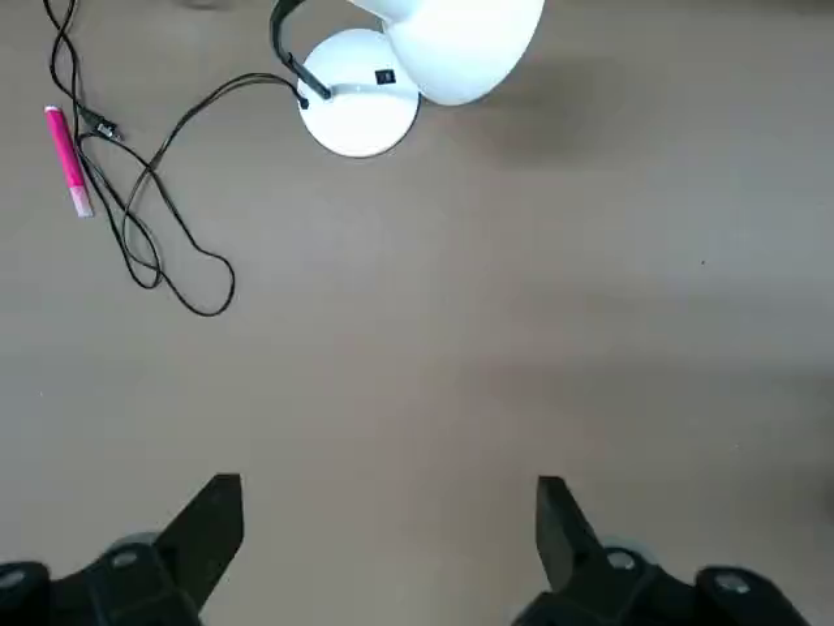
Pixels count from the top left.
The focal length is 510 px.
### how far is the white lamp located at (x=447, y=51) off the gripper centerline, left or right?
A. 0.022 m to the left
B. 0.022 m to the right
B

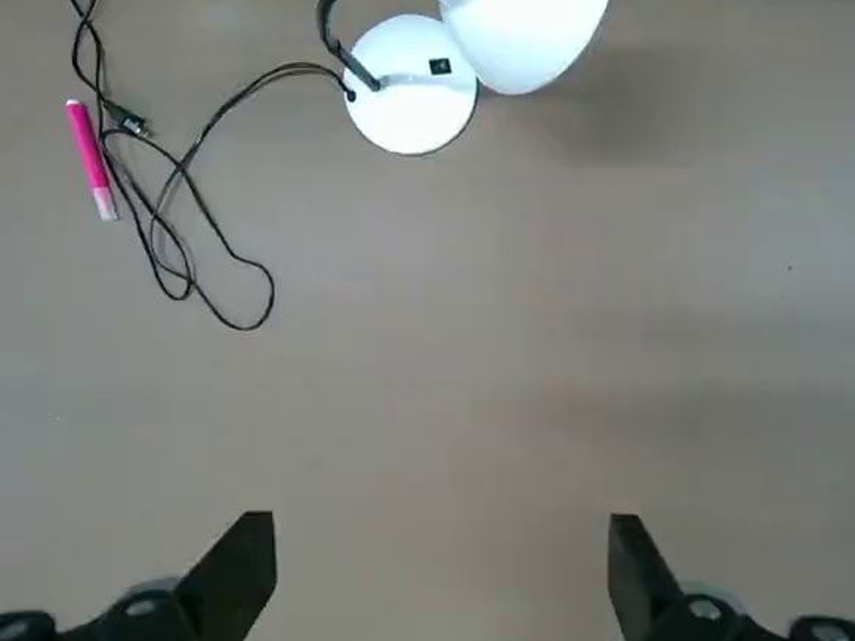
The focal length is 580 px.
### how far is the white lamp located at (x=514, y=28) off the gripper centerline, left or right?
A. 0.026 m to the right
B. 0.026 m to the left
A

